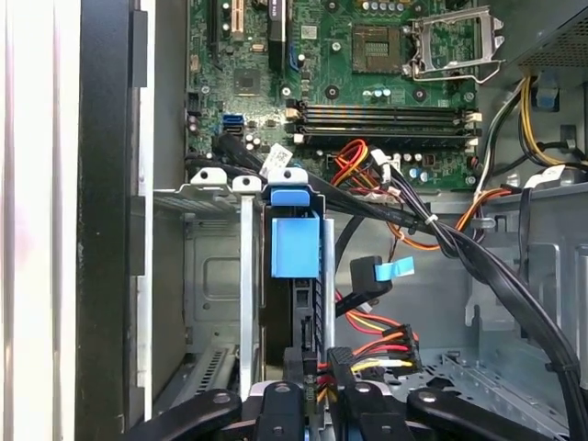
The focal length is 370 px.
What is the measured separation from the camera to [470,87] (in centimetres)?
31.1

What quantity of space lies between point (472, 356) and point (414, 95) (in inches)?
9.21

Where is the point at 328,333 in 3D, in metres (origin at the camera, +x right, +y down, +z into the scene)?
(0.017, 0.051, 0.169)

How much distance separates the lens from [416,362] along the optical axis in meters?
0.18

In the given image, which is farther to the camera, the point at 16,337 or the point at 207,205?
the point at 16,337

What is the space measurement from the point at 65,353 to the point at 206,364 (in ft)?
0.46

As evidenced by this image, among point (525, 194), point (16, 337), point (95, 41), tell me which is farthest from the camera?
point (16, 337)

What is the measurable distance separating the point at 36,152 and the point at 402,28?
0.33 metres

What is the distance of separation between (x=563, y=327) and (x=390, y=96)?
0.687 ft

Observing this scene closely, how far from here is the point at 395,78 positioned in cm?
30.9

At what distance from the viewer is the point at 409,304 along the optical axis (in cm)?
32.3

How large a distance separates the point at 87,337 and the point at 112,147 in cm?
7.3

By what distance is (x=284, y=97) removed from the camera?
304mm

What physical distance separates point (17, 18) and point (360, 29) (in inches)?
11.58

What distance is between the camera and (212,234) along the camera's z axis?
0.31m

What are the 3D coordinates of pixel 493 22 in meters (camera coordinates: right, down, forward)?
(0.162, -0.162, 0.288)

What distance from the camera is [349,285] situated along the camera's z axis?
320 mm

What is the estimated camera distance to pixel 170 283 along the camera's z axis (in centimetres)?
26.1

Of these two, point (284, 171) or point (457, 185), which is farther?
point (457, 185)

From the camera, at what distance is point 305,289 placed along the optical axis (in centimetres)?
16.5

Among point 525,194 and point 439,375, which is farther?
point 439,375

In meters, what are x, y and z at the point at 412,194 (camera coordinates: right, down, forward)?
(0.083, -0.021, 0.253)

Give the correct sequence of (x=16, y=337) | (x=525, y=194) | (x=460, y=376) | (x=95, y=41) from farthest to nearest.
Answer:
(x=16, y=337) > (x=460, y=376) > (x=525, y=194) > (x=95, y=41)
